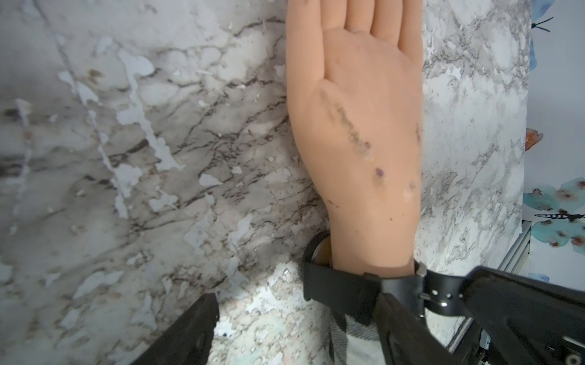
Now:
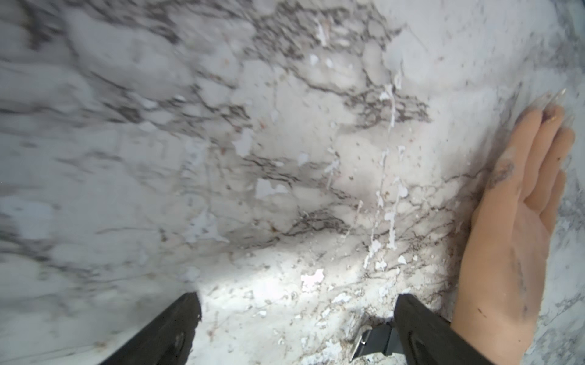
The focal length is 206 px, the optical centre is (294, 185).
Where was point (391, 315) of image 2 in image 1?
[236, 261]
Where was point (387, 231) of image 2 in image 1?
[144, 143]
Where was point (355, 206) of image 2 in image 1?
[9, 114]
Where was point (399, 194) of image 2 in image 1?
[134, 70]
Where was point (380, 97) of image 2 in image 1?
out of view
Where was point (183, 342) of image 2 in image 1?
on the gripper
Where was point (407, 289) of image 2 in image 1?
[248, 216]
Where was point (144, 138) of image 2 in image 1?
out of view
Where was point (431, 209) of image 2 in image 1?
[231, 86]
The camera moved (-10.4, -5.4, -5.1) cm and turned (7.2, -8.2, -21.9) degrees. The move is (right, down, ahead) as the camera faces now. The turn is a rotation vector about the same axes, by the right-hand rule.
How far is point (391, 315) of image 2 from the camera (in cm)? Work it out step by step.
In image 1: (236, 261)
Lens distortion: small, but non-square pixels can throw off triangulation
Depth ≈ 15.7 cm
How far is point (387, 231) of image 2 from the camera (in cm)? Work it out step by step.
In image 1: (144, 143)
Lens distortion: small
Without the rotation = (144, 143) rotated by (-7.2, 8.2, 21.9) degrees = (206, 129)
Shift in x = 206 − 387 = -181 px
Pixels from centre = 206 − 294 = -88 px
Depth = (focal length × move right − pixels from centre × move ahead) ÷ shift = (206 × (-10.4) − (-88) × (-5.1)) ÷ (-181) = (-2142.4 − 448.8) ÷ (-181) = -2591.2 ÷ (-181) = 14.3 cm
